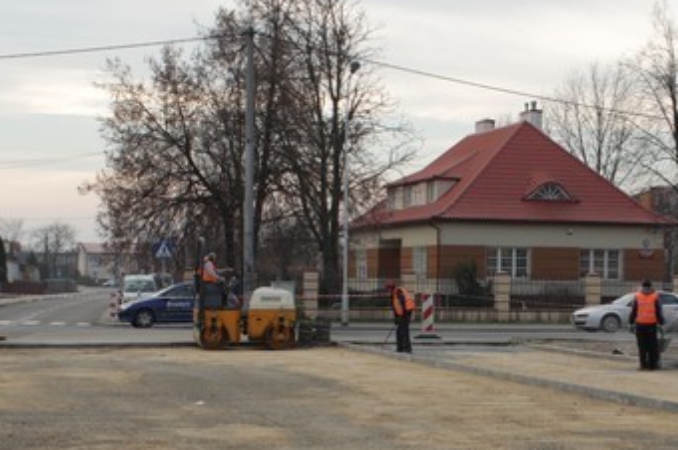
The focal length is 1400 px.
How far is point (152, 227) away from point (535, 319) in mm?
14873

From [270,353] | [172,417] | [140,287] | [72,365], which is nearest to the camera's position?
[172,417]

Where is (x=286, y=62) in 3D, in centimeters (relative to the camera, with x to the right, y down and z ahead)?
(-186, -585, 5178)

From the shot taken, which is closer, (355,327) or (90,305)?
(355,327)

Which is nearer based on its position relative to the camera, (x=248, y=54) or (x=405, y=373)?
(x=405, y=373)

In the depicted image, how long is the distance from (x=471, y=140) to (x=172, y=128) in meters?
24.3

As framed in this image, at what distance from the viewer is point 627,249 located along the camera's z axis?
62.1 m

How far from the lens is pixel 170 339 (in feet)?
116

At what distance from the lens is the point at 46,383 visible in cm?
2083

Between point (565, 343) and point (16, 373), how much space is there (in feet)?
51.3

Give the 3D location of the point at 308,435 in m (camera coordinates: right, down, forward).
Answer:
(-0.31, 2.09, 13.86)

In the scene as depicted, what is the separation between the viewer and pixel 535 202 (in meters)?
62.7

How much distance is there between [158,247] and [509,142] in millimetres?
22227

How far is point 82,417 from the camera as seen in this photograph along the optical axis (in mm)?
15571

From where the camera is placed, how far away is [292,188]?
179 feet

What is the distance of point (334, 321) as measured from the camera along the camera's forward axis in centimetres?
4870

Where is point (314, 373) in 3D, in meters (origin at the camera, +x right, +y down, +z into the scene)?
(-0.42, 2.49, 23.51)

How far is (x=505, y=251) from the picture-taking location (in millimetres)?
61785

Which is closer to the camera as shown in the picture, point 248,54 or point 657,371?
point 657,371

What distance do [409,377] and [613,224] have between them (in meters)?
40.5

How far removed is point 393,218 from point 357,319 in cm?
1883

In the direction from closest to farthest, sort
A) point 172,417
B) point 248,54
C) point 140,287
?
point 172,417 < point 248,54 < point 140,287

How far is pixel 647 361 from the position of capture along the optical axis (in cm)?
2486
